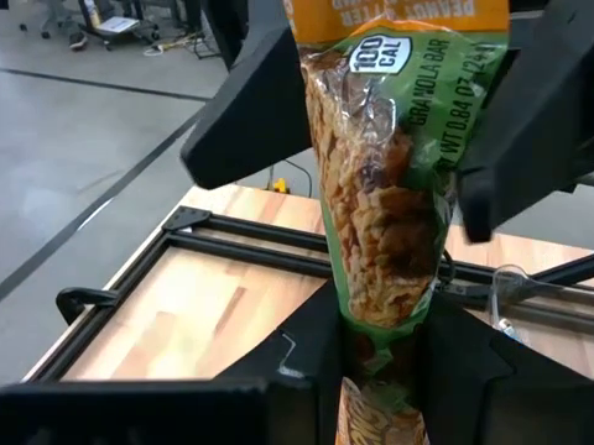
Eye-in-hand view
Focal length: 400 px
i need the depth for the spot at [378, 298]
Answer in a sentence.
The spot at [378, 298] has a depth from the camera of 0.08m.
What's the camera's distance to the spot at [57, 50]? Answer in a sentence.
The camera is separated from the spot at [57, 50] by 3.95m.
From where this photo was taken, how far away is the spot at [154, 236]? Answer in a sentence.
The camera sees the spot at [154, 236] at a depth of 0.67m.
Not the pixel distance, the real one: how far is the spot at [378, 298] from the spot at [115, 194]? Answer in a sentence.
The 3D distance between the spot at [378, 298] and the spot at [115, 194] comes to 2.39m.
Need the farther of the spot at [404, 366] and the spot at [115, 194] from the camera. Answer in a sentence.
Seen from the camera, of the spot at [404, 366] and the spot at [115, 194] the further one is the spot at [115, 194].
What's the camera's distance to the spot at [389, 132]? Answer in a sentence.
The distance between the camera and the spot at [389, 132] comes out to 0.07m.
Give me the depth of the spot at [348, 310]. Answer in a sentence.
From the lens, the spot at [348, 310] is about 0.08m away.
